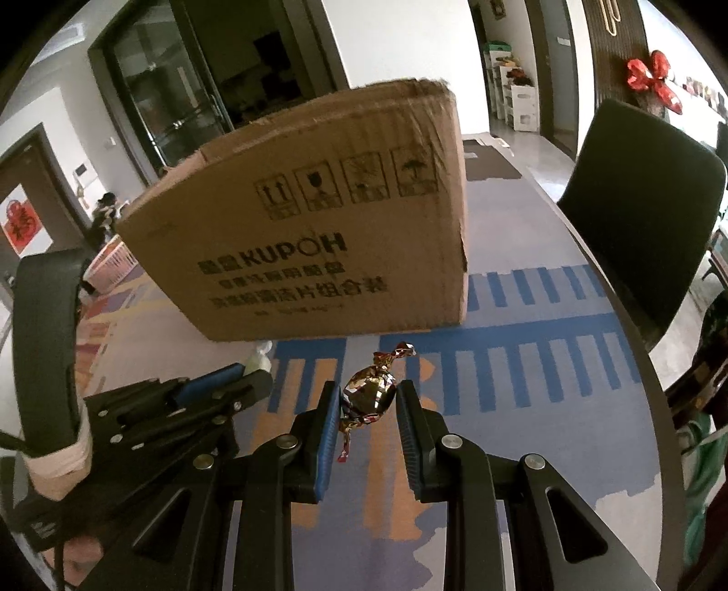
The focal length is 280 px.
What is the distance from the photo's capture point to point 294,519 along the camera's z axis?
13.3 centimetres

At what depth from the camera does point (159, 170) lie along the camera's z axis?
1.375 metres

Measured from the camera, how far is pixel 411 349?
0.456ft

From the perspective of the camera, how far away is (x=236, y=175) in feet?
0.357

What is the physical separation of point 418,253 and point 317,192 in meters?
0.060

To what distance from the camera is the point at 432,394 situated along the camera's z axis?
16.8cm

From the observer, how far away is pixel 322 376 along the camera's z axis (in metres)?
0.196

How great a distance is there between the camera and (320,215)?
0.415 ft

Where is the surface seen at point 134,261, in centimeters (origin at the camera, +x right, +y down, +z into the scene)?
(-56.2, -12.4, 49.3)

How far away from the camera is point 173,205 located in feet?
0.397

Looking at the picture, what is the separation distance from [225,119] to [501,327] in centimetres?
172.5

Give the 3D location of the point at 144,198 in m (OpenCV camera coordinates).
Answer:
(-0.183, -0.094, 0.161)

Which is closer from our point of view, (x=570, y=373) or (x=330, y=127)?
(x=330, y=127)

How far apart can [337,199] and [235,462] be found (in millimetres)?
112

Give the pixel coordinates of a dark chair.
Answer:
[646, 200]

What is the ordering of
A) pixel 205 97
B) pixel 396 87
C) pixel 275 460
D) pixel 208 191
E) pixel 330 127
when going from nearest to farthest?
1. pixel 275 460
2. pixel 330 127
3. pixel 208 191
4. pixel 396 87
5. pixel 205 97

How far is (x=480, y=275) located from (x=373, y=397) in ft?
0.511

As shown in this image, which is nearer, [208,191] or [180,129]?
[208,191]

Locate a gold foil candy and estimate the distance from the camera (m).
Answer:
[369, 396], 0.113 m
